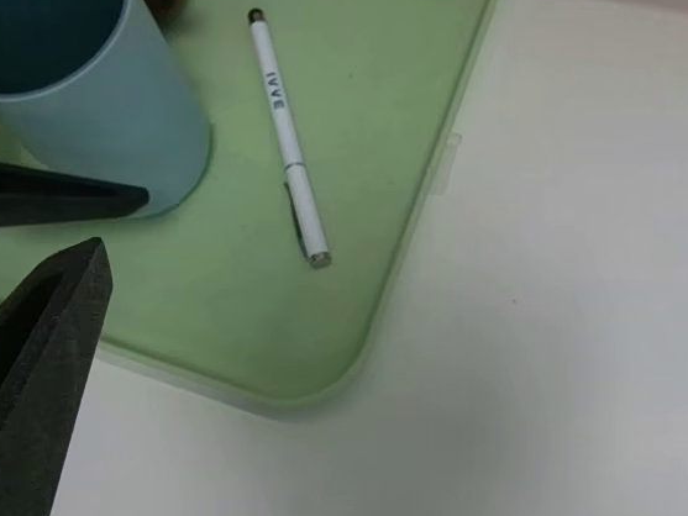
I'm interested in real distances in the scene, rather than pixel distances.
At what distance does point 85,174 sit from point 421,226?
136 mm

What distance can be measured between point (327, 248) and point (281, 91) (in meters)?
0.080

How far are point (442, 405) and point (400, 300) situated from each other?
4.7cm

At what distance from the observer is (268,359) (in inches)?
12.76

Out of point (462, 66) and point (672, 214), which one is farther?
point (462, 66)

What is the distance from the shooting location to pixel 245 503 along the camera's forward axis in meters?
0.304

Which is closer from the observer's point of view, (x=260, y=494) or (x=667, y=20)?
(x=260, y=494)

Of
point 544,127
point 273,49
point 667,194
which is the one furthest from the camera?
point 273,49

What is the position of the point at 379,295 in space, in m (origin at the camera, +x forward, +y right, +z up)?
(0.326, 0.015, -0.016)

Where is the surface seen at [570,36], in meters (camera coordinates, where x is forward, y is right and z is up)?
(0.362, 0.101, 0.099)

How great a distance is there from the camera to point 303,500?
0.301m

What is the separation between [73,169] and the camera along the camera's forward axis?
30.9 centimetres

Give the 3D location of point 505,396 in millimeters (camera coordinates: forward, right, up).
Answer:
(304, 62, -53)

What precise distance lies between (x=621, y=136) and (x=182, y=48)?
0.208 m

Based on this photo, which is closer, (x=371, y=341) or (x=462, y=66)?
(x=371, y=341)

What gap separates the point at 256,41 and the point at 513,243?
6.04 inches

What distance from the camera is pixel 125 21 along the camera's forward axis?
267mm

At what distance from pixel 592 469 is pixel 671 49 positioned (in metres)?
0.186

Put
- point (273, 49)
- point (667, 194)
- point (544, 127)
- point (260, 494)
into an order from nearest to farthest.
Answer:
1. point (260, 494)
2. point (667, 194)
3. point (544, 127)
4. point (273, 49)

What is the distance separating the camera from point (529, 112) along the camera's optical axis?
35.1 cm

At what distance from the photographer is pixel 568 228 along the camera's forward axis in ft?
1.070

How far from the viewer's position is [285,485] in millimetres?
304

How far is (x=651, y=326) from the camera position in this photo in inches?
12.01
